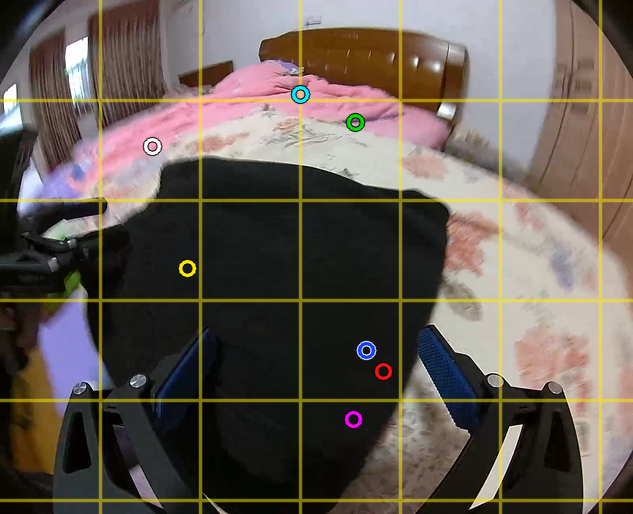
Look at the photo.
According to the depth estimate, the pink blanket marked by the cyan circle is one hundred six centimetres from the camera.
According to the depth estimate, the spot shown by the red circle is twelve centimetres from the camera.
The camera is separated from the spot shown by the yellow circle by fourteen centimetres.
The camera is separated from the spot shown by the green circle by ninety-two centimetres.
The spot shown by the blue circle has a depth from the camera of thirteen centimetres.
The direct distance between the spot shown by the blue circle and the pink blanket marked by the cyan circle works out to one hundred thirty-three centimetres.
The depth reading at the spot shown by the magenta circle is eleven centimetres.
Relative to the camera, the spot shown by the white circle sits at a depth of sixty centimetres.
